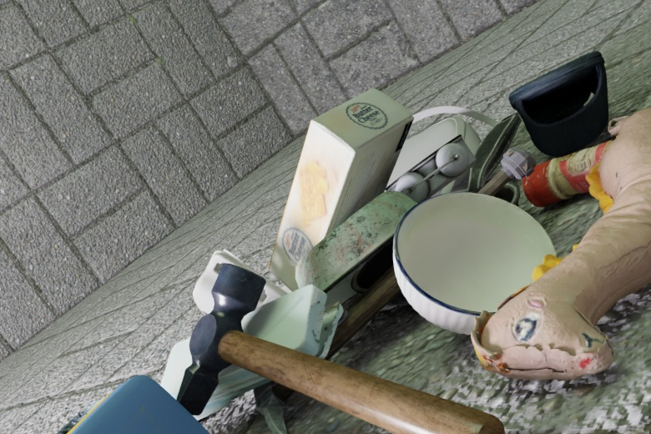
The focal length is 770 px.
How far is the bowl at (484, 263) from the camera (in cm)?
57.2
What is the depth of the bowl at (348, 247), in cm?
71.6
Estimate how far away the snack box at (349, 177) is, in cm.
79.5
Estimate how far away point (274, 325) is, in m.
0.647
